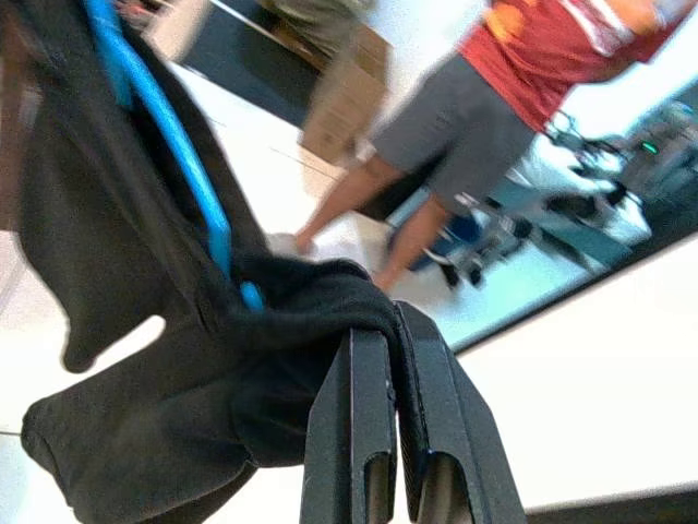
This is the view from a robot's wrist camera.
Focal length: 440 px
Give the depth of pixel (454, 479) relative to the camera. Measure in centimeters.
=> Somewhere near 6.6 cm.
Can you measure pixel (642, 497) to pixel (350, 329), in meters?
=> I'd say 0.814 m.
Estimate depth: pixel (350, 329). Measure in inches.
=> Somewhere near 3.6 in.
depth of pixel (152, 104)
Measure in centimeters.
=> It's 13.9 cm away.
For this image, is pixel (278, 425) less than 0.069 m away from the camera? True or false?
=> False
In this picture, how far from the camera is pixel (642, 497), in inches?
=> The camera is 26.3 in from pixel (642, 497).
